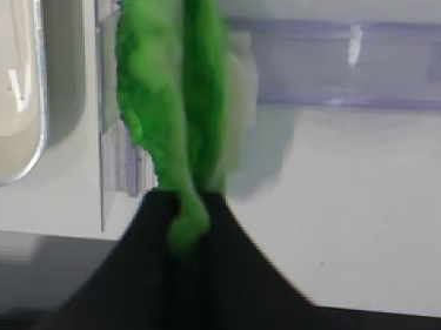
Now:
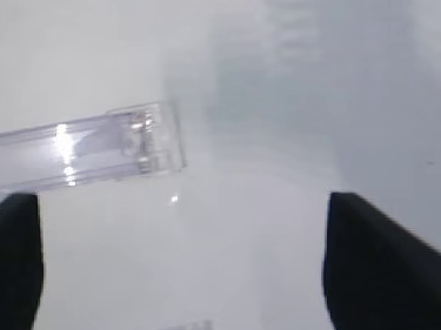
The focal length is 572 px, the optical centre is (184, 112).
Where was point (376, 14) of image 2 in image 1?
out of view
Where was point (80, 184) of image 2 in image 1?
out of view
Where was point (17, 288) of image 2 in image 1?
on the gripper
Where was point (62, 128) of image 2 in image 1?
out of view
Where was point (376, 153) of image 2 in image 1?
out of view
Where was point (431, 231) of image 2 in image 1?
out of view
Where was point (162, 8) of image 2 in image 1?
out of view
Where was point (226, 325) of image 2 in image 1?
out of view
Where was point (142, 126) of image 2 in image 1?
out of view
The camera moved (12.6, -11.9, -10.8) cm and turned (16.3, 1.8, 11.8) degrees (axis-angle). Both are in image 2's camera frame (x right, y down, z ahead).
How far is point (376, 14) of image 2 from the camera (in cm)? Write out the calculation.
Same point in image 1: out of view, so can't triangulate
Estimated depth ≈ 29.9 cm
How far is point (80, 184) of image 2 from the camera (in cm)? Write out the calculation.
Same point in image 1: out of view, so can't triangulate
Estimated depth ≈ 31.2 cm
